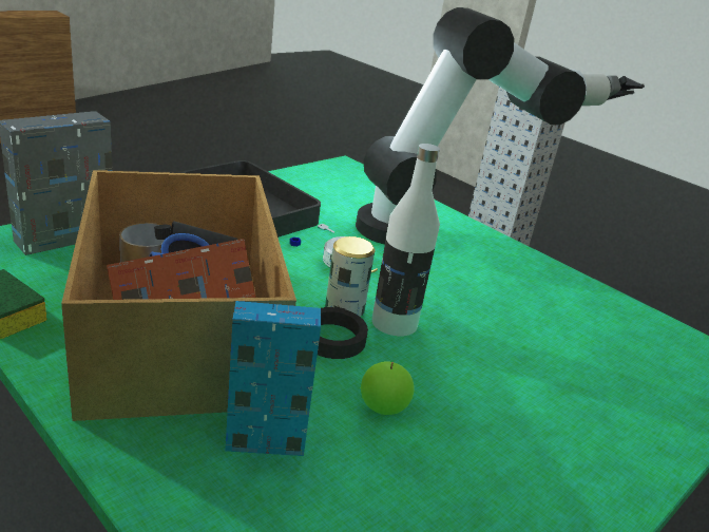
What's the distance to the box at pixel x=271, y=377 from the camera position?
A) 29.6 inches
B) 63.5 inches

A

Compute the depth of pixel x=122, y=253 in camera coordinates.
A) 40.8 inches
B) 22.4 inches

A

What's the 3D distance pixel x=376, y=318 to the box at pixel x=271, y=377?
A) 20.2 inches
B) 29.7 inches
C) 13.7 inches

C

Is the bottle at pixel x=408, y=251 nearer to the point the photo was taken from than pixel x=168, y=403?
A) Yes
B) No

B

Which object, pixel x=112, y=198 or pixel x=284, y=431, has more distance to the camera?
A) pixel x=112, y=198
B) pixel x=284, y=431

A

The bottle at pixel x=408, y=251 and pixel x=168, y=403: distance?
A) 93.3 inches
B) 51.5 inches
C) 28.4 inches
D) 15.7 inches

D

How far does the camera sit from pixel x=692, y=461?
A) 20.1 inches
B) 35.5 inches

B

